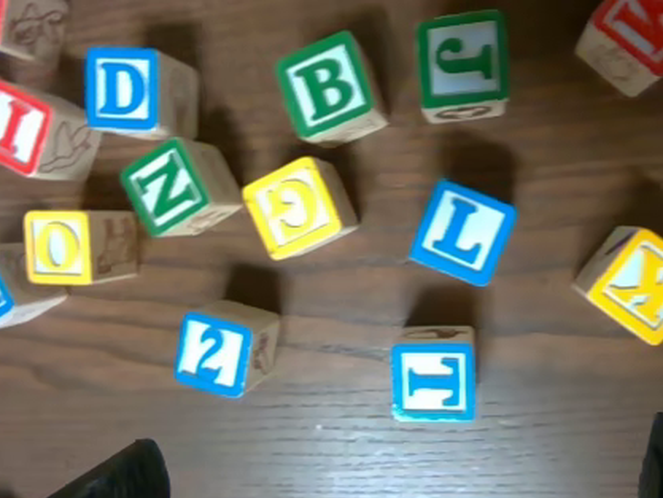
The blue-lettered cube at column 465, row 231 is roughly 3.0 centimetres across.
The range from the camera to the yellow cube at column 294, row 199 is 19.0 centimetres.
The blue-lettered cube at column 465, row 231 appears at a camera distance of 18.2 centimetres.
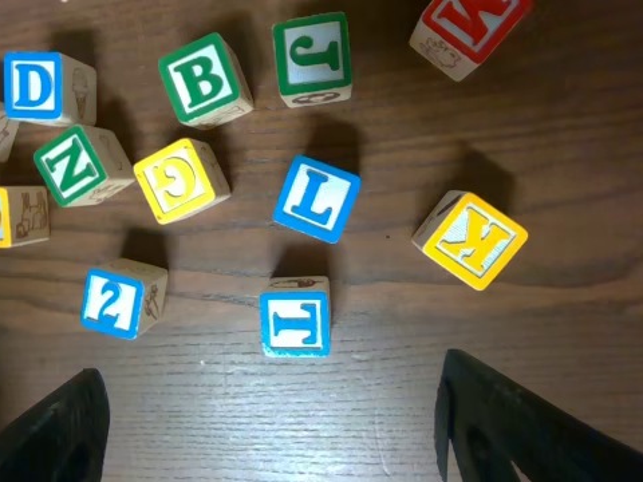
The yellow cube at column 180, row 176 is roughly 3.6 centimetres across.
The range from the camera to the yellow cube at column 180, row 176 is 19.2 centimetres.
The blue-lettered cube at column 320, row 188 appears at a camera distance of 18.2 centimetres.
